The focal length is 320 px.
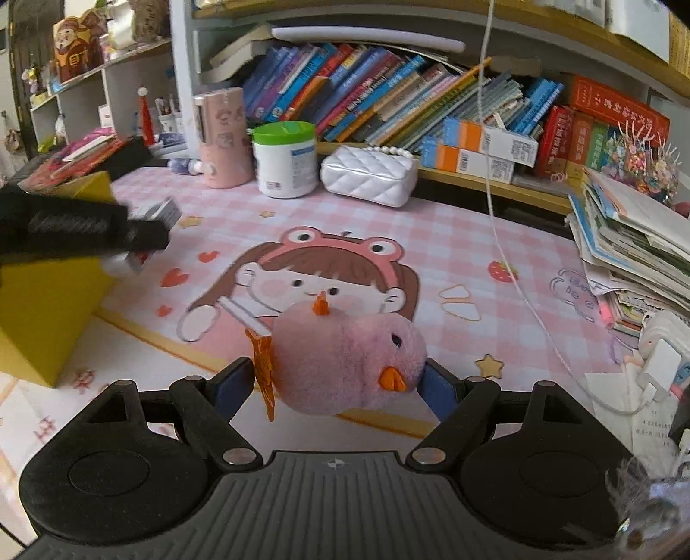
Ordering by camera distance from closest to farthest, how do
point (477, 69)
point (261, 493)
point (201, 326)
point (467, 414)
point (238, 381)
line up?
point (261, 493)
point (467, 414)
point (238, 381)
point (201, 326)
point (477, 69)

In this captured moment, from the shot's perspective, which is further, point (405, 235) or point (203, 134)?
point (203, 134)

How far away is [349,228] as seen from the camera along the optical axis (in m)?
0.393

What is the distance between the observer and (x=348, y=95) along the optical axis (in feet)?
1.598

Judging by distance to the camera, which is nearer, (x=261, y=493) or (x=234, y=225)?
(x=261, y=493)

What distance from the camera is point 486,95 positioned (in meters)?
0.401

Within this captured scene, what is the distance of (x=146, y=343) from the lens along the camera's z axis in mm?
252

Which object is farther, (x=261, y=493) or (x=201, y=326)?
(x=201, y=326)

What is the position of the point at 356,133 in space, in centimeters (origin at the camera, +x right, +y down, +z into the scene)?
(4.1, -28.0, 54.1)

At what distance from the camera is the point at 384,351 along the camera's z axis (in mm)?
121

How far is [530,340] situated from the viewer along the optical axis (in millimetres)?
255

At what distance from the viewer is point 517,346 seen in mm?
251

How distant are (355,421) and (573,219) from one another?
411 millimetres

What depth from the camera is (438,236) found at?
0.384 metres

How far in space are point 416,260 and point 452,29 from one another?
41.3 centimetres

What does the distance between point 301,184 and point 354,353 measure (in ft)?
1.229

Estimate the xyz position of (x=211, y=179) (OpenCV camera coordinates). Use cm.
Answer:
(-20.7, -17.9, 49.1)

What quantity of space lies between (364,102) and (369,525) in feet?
1.872

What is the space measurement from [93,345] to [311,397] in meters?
0.263

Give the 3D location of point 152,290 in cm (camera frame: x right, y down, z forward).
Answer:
(-19.5, 0.4, 30.7)

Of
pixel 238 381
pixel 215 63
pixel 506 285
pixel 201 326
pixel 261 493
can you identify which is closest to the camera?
pixel 261 493

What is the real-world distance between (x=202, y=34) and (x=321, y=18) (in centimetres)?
23.3

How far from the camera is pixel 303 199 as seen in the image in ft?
1.497
